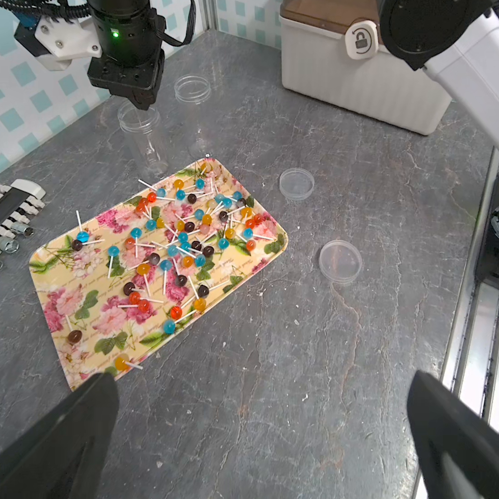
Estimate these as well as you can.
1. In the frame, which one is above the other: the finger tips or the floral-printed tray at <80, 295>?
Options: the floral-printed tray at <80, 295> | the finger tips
the floral-printed tray at <80, 295>
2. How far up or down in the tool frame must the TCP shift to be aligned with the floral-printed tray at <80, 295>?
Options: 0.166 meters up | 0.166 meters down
0.166 meters down
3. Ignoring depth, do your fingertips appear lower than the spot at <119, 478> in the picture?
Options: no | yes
no
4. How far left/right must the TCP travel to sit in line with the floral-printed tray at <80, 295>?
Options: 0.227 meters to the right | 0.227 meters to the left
0.227 meters to the left
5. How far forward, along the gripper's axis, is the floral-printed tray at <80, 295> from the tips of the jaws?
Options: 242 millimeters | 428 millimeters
242 millimeters
